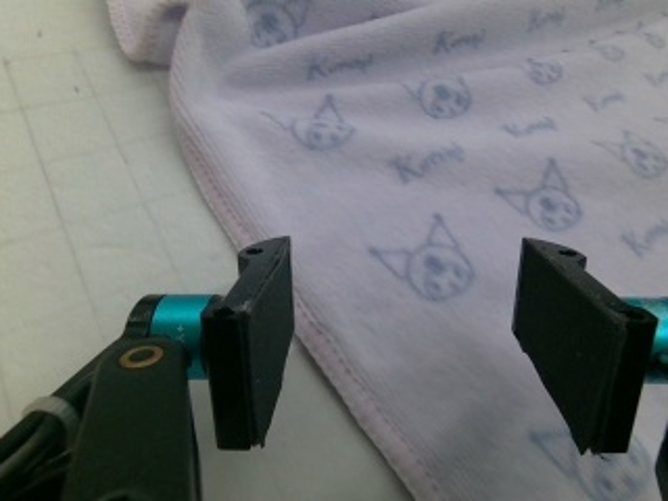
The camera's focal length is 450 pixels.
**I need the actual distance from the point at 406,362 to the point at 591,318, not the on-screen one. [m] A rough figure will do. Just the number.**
0.05

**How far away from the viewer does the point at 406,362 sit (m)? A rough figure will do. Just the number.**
0.11

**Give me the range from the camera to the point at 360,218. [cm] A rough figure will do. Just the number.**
12

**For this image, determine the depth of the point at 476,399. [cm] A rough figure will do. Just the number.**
11

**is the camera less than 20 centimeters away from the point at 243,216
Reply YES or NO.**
YES

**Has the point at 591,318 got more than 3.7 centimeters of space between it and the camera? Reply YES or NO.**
YES

